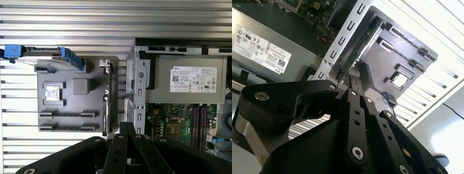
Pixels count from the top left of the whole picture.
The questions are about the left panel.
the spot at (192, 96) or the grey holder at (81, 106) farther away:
the grey holder at (81, 106)
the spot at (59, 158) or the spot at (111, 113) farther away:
the spot at (111, 113)
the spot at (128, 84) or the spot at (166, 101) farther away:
the spot at (128, 84)
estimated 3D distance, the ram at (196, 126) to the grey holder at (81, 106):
31.0 cm
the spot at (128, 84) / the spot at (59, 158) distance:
30.0 cm
